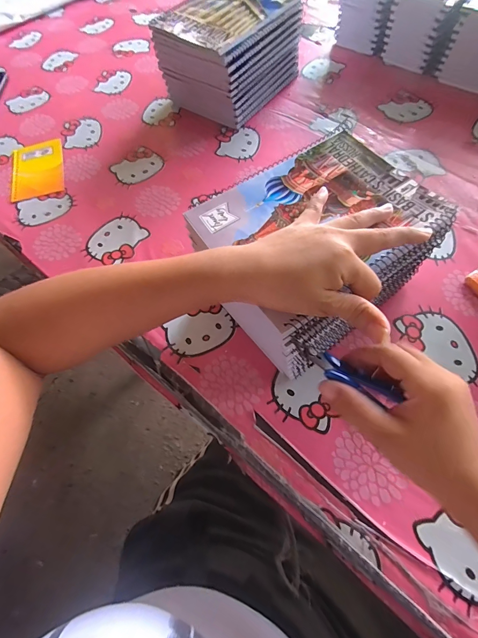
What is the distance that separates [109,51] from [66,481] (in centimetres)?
125.4

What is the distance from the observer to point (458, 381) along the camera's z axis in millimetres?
219

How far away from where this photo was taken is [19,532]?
1.04 m

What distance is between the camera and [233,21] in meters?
0.46

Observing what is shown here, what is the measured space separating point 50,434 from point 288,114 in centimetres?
123.5

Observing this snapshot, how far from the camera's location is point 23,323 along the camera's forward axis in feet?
0.77

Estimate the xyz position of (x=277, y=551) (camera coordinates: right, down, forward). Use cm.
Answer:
(4.3, 26.1, 37.8)

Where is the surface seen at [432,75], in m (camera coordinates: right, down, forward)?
(0.347, -0.436, 0.559)

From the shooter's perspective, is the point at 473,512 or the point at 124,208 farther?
the point at 124,208

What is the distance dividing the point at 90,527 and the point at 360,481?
1.11 metres

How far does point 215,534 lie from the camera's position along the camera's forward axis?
0.38 meters

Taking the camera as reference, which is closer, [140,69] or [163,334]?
[163,334]

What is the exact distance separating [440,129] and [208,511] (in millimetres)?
647

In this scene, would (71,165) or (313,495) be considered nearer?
(313,495)

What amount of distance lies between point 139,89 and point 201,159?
248 millimetres

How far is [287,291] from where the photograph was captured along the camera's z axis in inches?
8.78

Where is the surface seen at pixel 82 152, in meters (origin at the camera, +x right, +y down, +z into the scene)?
(-0.267, -0.284, 0.538)

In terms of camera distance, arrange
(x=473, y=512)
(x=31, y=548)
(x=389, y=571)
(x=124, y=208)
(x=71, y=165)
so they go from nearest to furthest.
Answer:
1. (x=473, y=512)
2. (x=389, y=571)
3. (x=124, y=208)
4. (x=71, y=165)
5. (x=31, y=548)

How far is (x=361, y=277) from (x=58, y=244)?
16.06 inches

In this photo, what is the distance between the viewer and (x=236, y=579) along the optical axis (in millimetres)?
333

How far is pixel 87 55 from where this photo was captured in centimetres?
67.4

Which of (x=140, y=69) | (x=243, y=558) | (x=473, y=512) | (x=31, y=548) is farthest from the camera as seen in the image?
(x=31, y=548)

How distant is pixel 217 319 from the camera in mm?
382
